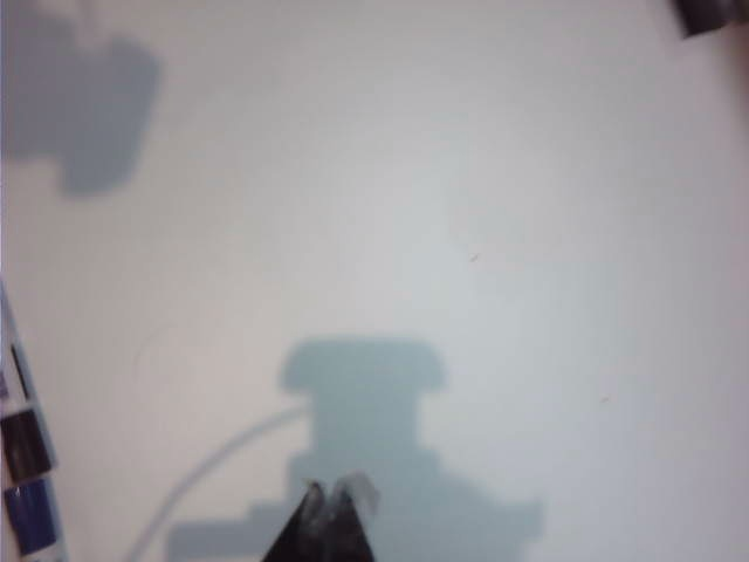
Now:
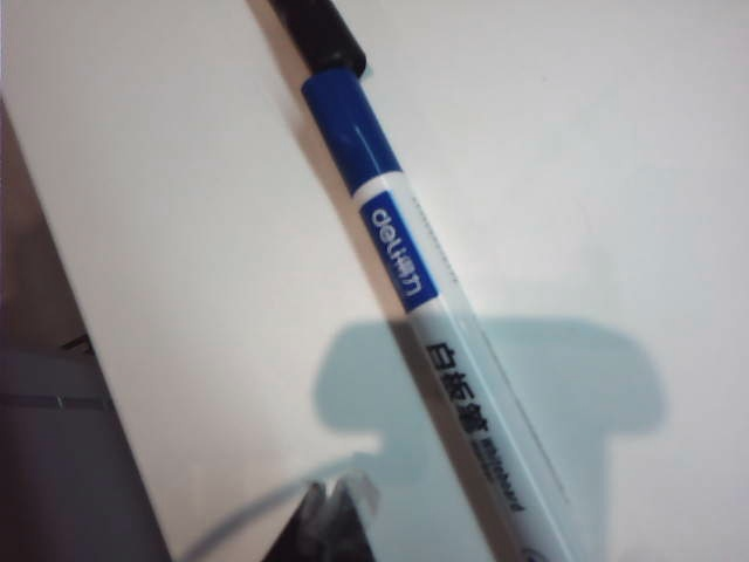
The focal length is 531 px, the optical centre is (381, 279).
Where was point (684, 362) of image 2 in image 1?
out of view
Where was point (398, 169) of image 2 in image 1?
[59, 537]
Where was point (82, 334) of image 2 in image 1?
out of view
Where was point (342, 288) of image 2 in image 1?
out of view
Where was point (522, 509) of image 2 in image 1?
out of view
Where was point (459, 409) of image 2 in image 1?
out of view
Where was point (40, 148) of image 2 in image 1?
out of view
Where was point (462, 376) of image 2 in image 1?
out of view
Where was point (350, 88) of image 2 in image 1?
[40, 488]
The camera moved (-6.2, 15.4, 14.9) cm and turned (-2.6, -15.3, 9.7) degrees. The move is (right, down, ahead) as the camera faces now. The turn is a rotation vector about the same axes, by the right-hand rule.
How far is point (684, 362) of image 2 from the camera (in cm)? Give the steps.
Same point in image 1: out of view, so can't triangulate
Depth by eye ≈ 12.8 cm
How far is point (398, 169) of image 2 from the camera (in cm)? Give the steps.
Same point in image 1: (59, 537)
Lens distortion: small
With the camera's turn undone = (59, 537) rotated by (2.6, 15.3, -9.7) degrees = (272, 517)
Parallax in y = 517 − 169 = 348 px
Pixels from centre = 517 − 279 = 238 px
Depth = (focal length × move down − pixels from centre × move ahead) / parallax = (531 × 15.4 − 238 × 14.9) / 348 = (8177.4 − 3546.2) / 348 = 4631.2 / 348 = 13.3 cm
